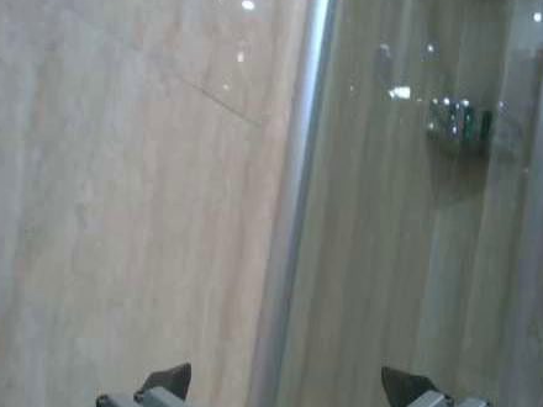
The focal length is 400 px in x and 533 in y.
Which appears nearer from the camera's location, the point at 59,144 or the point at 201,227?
the point at 59,144

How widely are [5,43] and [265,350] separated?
0.497 m

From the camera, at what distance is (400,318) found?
23.39 inches

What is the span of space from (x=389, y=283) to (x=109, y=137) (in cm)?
42.6

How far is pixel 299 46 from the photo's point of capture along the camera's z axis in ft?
2.464

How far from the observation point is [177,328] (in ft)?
1.879

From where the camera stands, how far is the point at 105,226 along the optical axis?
0.485 m

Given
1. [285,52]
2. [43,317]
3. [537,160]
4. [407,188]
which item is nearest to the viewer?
[43,317]

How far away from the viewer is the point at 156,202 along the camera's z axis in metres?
0.537

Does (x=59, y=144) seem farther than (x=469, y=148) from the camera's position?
No

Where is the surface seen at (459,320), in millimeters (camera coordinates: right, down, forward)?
(259, 121, 547)

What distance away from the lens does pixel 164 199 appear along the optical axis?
0.547 meters

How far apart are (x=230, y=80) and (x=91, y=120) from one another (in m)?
0.226

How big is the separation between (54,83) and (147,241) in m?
0.178

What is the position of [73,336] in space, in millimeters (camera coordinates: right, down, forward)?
(-234, 117, 461)

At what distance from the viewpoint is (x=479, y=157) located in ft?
1.875

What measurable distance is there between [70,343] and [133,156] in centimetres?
18.6

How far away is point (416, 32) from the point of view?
65.8 cm

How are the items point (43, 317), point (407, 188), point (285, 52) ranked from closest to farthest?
point (43, 317) < point (407, 188) < point (285, 52)

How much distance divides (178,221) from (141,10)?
0.208m

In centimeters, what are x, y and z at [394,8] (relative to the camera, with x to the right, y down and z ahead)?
(20.7, -24.6, 69.7)

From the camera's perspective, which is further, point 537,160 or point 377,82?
point 377,82

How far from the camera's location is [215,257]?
0.622 meters
